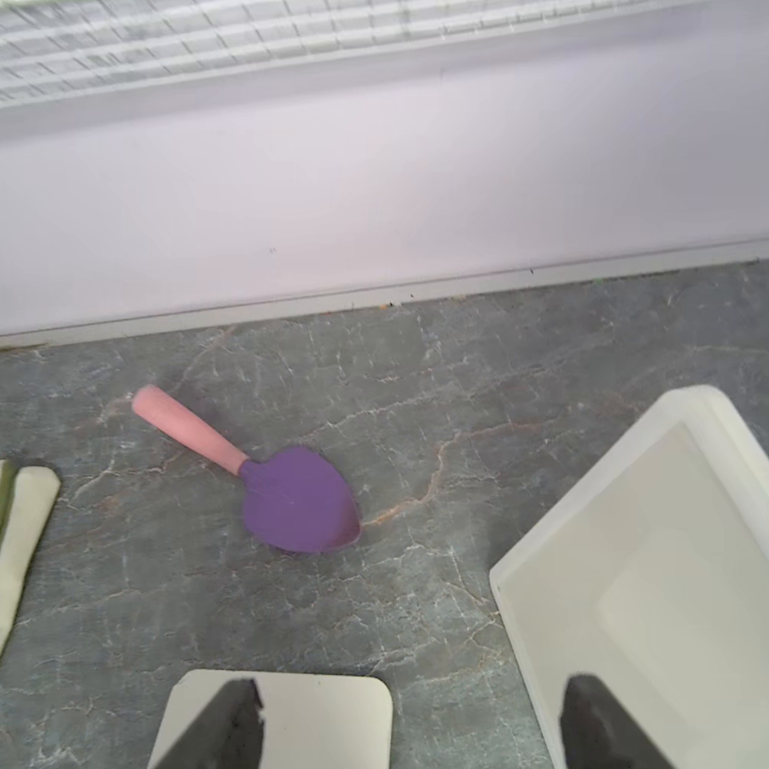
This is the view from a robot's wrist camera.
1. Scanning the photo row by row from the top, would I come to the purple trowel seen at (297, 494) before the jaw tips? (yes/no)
Yes
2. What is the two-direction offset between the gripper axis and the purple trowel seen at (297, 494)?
Left: 3.0 inches, then down: 5.5 inches
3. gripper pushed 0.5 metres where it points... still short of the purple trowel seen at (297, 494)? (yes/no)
No
